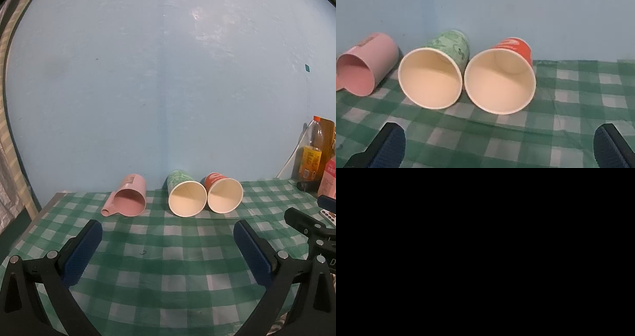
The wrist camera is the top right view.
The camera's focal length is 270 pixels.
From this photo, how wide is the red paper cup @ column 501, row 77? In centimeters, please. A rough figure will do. Somewhere near 9 centimeters.
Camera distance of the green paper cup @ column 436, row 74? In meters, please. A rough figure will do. About 0.39 meters.
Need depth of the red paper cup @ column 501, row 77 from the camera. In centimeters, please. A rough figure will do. Depth: 36 centimeters.
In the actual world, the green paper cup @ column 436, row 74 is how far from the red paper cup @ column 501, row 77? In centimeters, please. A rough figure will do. I get 10 centimeters.
